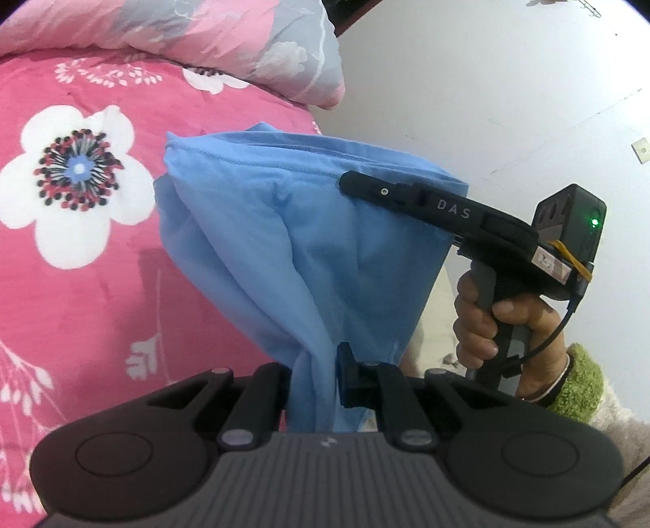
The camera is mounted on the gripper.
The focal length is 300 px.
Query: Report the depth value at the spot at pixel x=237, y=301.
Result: I'd estimate 13.4 centimetres.
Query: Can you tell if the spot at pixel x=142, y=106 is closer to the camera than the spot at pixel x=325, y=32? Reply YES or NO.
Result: YES
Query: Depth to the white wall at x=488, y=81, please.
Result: 90.1 centimetres.
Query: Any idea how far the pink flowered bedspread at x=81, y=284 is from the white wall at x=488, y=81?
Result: Looks like 138.0 centimetres.
